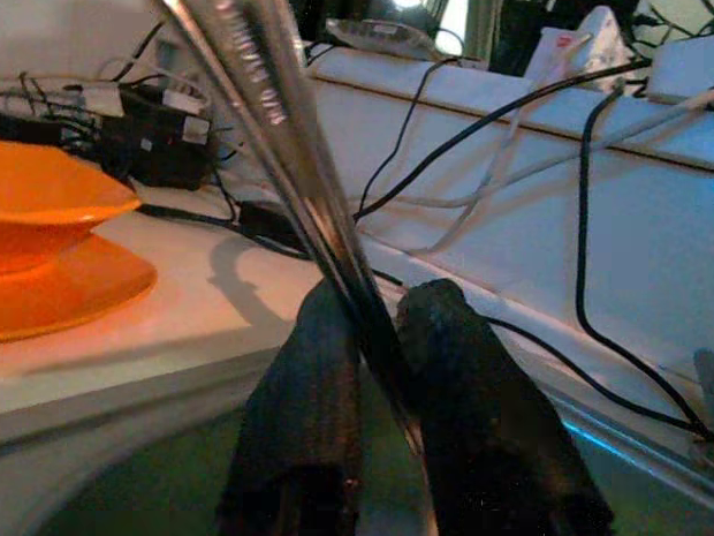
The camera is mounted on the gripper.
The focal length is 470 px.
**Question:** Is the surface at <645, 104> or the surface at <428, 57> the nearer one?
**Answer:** The surface at <645, 104>

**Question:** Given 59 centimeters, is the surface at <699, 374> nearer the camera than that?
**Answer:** Yep

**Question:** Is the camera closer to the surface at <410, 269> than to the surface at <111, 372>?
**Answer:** Nope

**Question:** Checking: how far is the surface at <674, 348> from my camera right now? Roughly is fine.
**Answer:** Approximately 37 centimeters

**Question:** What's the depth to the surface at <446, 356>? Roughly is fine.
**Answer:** Approximately 7 centimeters

